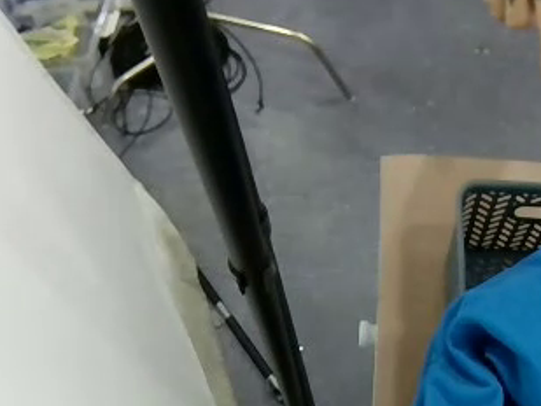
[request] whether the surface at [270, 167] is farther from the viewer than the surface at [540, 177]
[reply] Yes.
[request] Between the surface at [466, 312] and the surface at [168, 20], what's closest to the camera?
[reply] surface at [168, 20]
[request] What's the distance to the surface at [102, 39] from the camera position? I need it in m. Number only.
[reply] 2.07
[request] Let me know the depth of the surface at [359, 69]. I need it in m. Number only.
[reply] 1.97
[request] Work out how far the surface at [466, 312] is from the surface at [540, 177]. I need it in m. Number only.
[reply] 0.33
